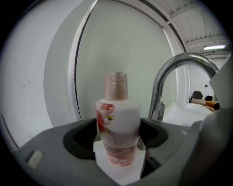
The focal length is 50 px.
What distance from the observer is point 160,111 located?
0.529 ft

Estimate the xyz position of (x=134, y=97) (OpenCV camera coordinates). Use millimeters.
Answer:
(113, 34, 358)

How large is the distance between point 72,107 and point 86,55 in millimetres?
273

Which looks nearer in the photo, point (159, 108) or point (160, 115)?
point (159, 108)

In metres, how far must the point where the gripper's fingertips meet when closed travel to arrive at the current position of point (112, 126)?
0.031

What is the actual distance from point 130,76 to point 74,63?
12.94 inches

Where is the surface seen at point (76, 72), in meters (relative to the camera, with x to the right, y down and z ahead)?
(-0.200, -0.098, 0.228)

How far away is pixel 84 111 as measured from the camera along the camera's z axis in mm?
253

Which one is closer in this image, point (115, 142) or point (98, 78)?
point (115, 142)

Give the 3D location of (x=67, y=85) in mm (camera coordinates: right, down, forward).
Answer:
(-219, -31, 194)

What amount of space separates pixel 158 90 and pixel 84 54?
1.152ft

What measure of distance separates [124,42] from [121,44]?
4.7cm

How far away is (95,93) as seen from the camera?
10.58 inches

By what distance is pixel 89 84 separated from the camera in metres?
0.255

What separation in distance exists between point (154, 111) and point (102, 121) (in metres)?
0.117

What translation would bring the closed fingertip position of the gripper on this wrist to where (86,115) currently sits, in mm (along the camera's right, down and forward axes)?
(-171, 69, 149)

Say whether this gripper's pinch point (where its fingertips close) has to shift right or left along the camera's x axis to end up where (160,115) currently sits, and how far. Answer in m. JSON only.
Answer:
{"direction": "right", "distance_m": 0.151}

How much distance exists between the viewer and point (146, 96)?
0.406m

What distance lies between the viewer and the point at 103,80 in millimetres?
280

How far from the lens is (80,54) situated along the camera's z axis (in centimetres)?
22.2

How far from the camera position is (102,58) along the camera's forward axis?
0.266 m

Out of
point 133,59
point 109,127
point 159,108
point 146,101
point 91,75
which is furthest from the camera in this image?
point 146,101

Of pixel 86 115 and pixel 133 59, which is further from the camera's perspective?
pixel 133 59

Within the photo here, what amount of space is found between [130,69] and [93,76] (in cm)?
22.5

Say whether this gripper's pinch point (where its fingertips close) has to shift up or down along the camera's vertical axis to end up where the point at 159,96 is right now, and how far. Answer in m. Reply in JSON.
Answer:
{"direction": "up", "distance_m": 0.044}

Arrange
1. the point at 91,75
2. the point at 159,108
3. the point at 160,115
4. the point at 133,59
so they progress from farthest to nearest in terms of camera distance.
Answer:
1. the point at 133,59
2. the point at 91,75
3. the point at 160,115
4. the point at 159,108

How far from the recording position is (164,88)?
1.703 ft
